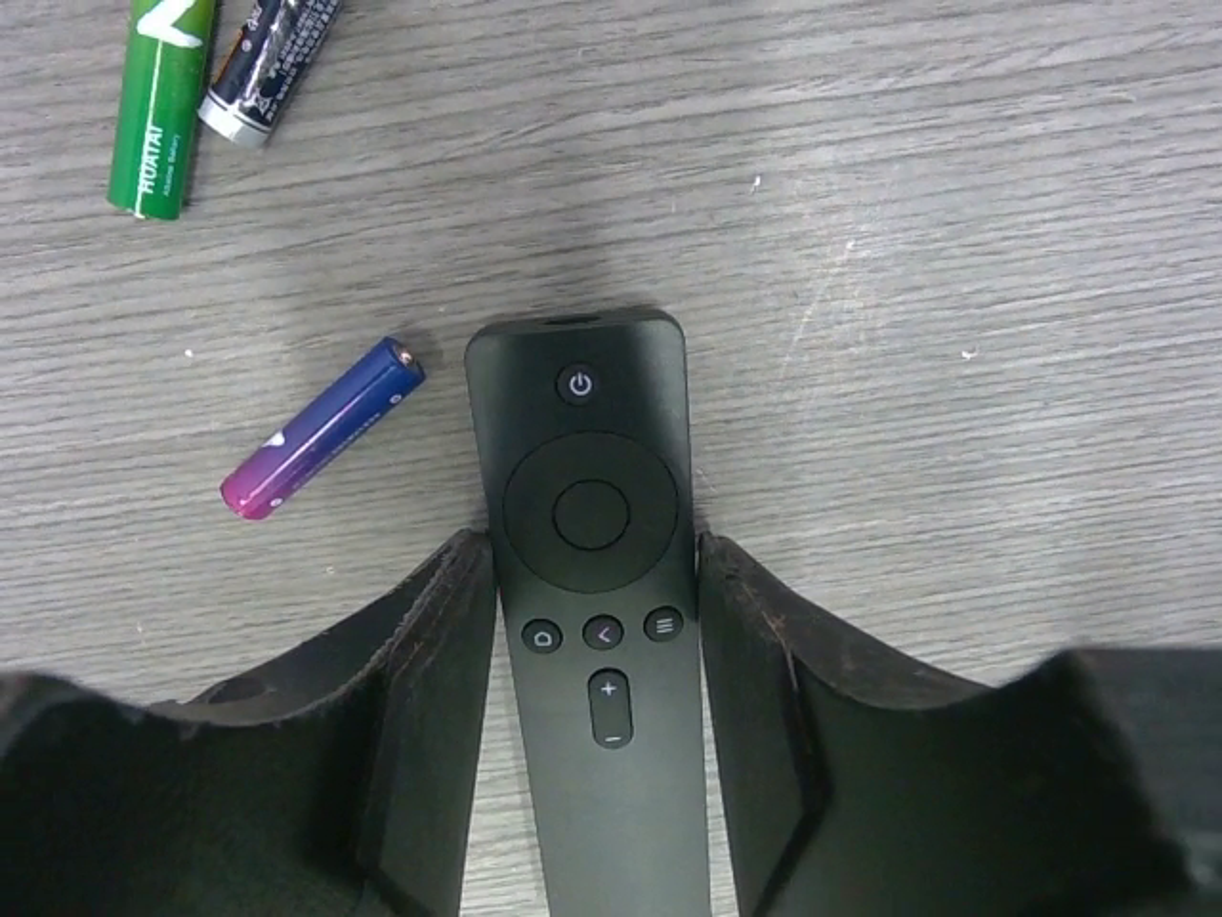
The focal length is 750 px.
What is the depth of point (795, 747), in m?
0.077
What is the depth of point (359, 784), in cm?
6.6
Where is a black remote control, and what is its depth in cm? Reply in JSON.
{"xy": [579, 396], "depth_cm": 12.7}
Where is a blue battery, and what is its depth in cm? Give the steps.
Pixel: (388, 373)
Endpoints: (231, 509), (410, 354)
Apparent size = √((410 − 231)² + (509 − 354)²) = 237 px
Physical size ≈ 4.4 cm
Distance = focal length × physical size ÷ apparent size = 750 × 4.4 ÷ 237 = 13.9 cm
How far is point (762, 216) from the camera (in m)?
0.132
